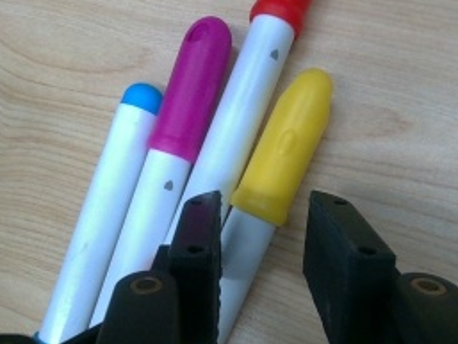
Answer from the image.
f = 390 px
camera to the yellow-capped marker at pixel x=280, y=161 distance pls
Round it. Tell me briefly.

0.11 m from the camera.

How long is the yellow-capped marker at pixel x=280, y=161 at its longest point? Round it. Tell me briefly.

It measures roughly 0.05 m.

